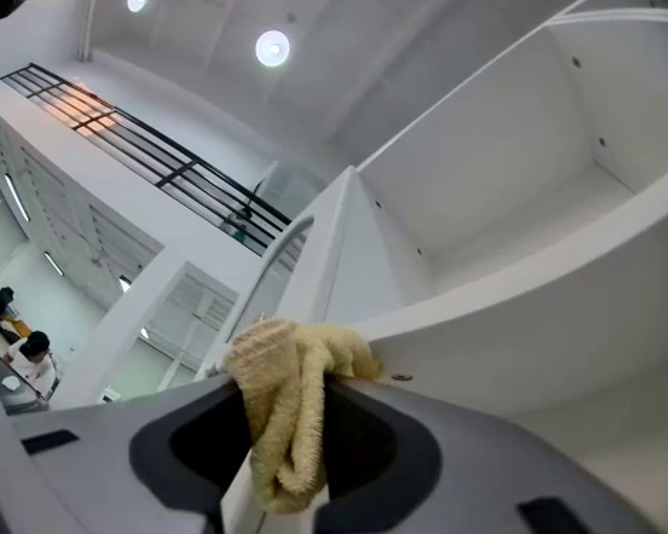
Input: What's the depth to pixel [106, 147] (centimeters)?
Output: 161
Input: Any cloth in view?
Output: yes
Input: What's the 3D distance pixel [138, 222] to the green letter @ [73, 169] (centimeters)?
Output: green letter not found
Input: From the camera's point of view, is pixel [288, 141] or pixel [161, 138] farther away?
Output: pixel [288, 141]
